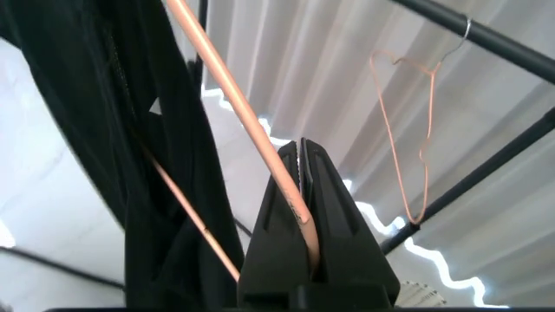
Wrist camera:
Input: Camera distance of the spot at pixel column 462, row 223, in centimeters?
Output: 111.5 cm
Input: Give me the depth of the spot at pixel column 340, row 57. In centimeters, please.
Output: 112.8 cm
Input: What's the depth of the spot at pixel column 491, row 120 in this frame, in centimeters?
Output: 88.9 cm
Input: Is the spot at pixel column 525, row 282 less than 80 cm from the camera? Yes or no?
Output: No
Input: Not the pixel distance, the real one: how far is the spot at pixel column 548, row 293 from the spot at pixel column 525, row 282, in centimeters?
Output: 6.6 cm
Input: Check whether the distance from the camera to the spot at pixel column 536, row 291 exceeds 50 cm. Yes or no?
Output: Yes
